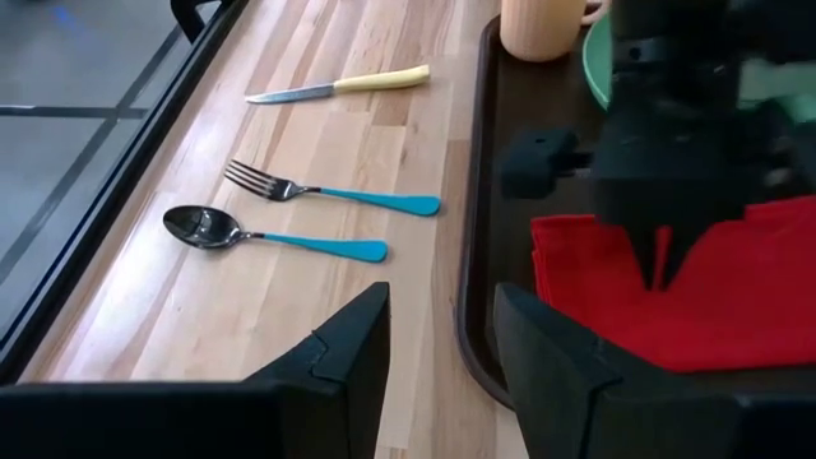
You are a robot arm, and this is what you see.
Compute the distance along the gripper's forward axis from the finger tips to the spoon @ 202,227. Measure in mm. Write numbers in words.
two hundred forty-two millimetres

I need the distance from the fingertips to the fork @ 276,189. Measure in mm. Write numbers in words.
three hundred nineteen millimetres

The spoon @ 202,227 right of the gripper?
no

